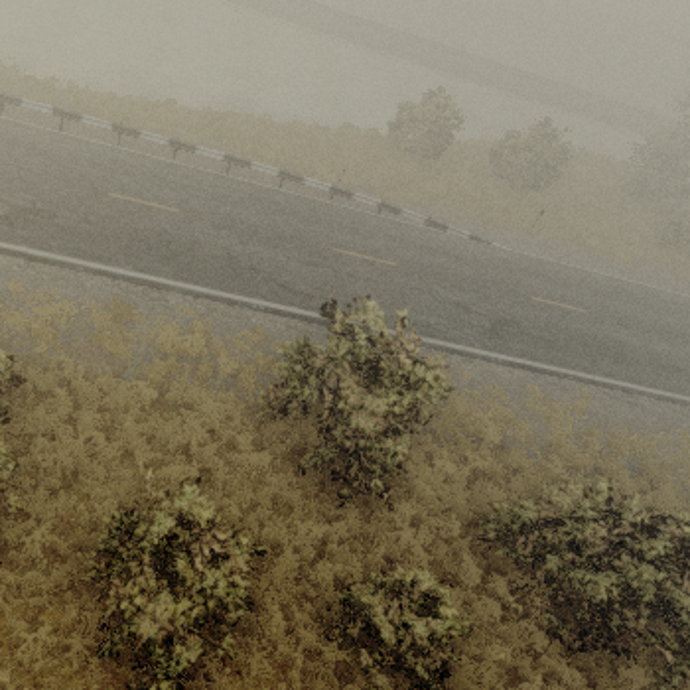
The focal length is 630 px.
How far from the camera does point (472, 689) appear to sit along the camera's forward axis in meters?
11.5

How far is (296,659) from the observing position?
10.5 metres

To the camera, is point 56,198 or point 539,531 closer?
point 539,531

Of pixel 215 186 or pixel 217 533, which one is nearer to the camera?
pixel 217 533

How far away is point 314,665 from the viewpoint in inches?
424

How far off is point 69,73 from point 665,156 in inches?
1204

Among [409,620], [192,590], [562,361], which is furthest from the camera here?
[562,361]

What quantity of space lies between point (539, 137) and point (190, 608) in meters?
28.6

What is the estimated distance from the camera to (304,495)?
43.8 feet

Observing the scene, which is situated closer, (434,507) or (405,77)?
(434,507)

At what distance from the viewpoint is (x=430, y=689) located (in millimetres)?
10905

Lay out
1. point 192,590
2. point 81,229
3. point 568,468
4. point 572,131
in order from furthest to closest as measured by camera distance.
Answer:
point 572,131 > point 568,468 > point 81,229 > point 192,590

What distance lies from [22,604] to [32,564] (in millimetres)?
672

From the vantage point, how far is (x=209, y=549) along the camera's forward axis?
363 inches

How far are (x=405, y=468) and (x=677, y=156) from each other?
97.7ft

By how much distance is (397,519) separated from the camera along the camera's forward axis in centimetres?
1321

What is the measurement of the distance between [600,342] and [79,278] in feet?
55.6

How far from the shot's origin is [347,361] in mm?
12815

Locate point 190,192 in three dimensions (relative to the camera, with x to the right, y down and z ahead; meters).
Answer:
(-5.18, -5.07, 20.10)

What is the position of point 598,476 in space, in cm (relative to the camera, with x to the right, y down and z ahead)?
(614, 326, 1748)

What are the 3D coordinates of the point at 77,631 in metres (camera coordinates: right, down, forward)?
(-4.12, 4.40, 9.26)

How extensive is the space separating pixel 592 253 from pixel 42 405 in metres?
25.2
